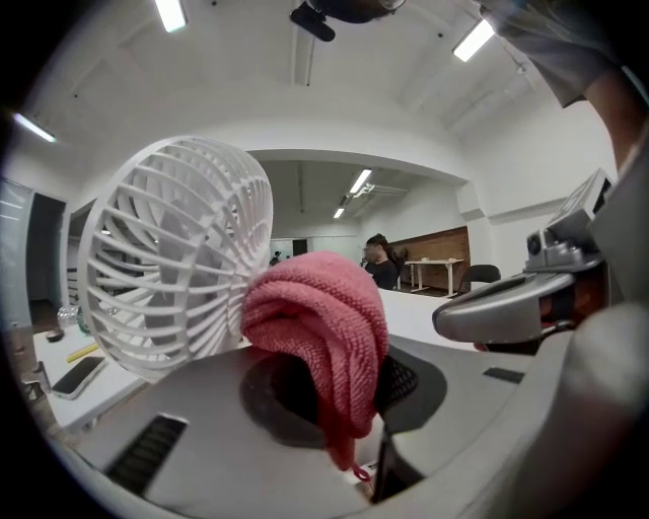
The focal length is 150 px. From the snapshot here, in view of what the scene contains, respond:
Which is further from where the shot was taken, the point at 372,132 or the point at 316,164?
the point at 316,164

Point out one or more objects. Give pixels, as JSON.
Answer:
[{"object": "pink cloth", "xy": [319, 324]}]

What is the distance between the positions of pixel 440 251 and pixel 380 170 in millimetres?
2525

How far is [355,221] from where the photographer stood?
18.725ft

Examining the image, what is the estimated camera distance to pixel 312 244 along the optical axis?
535.4 cm

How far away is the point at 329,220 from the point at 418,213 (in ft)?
10.200

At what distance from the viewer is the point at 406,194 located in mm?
3849

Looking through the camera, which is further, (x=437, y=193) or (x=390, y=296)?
(x=437, y=193)

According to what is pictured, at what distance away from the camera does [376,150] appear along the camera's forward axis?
157.1cm

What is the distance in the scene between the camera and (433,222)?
3.079 metres

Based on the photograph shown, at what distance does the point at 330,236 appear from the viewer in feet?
18.016

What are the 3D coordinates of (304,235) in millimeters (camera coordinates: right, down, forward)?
(-1199, -591, 5323)

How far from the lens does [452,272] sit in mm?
2682

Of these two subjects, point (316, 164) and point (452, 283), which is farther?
point (316, 164)

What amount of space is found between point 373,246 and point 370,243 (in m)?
0.049

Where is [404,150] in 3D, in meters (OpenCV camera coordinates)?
(0.848, -1.316, 1.658)

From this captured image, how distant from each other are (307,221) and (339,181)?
1807 millimetres

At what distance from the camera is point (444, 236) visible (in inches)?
112.84
